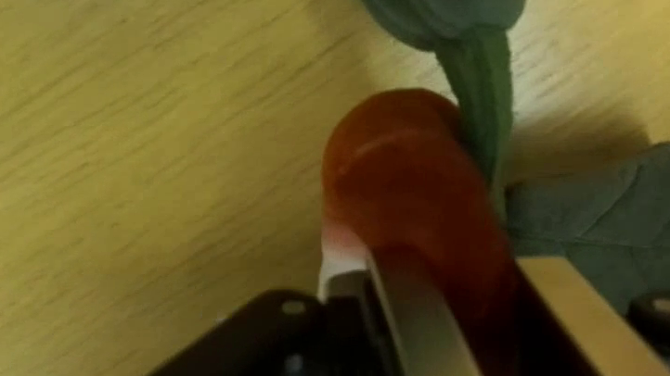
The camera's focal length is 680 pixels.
Q1. Given the surface at (x=467, y=250) and the surface at (x=530, y=227), return the one closer to the camera.
A1. The surface at (x=467, y=250)

Q2. Between the surface at (x=632, y=194) and the toy vegetable @ (x=399, y=173), what's closest to the camera?
A2. The toy vegetable @ (x=399, y=173)

Q3. How far does the surface at (x=32, y=202) lie from the point of view of this shot?
A3. 20.8 cm

